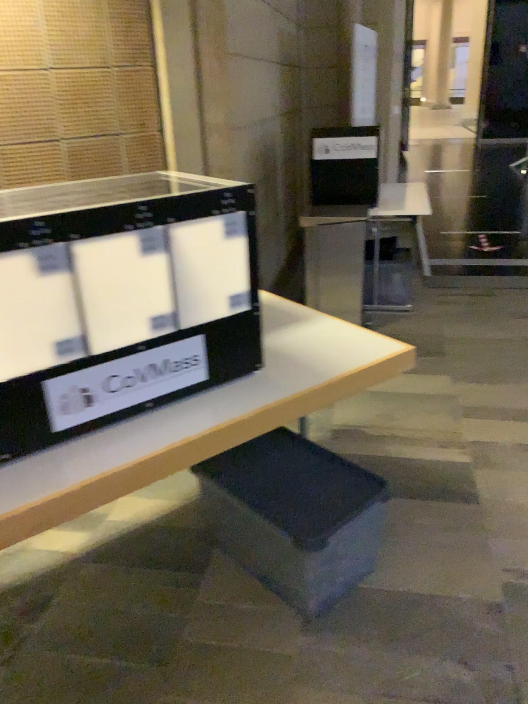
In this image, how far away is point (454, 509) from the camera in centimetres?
219

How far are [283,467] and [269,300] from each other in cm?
62

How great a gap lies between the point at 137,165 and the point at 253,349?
1279mm

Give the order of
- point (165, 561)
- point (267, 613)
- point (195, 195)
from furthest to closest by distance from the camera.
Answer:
point (165, 561) > point (267, 613) > point (195, 195)

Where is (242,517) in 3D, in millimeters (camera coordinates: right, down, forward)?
(-68, 564, 1919)

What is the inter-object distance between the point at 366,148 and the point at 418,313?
1.17m

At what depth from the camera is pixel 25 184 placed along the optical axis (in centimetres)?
222

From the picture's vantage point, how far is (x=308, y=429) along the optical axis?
2.64m

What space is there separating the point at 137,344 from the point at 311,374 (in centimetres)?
50

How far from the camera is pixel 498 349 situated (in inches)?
136

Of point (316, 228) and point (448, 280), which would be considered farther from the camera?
point (448, 280)

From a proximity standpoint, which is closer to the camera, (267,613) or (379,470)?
(267,613)

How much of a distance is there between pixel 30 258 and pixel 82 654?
1.18m

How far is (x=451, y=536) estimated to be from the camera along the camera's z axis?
2064 mm

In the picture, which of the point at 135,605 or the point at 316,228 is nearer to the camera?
the point at 135,605

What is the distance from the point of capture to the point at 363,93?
4902 mm

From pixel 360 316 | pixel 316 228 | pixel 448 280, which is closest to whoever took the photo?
pixel 316 228

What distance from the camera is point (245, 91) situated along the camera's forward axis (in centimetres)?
397

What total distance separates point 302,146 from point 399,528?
12.0 ft

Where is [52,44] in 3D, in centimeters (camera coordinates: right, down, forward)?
(-78, -111, 216)

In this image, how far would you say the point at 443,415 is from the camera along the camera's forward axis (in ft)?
9.19

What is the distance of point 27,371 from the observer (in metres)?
1.26

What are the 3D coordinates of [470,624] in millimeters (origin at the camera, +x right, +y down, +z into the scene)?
(610, 823, 1728)
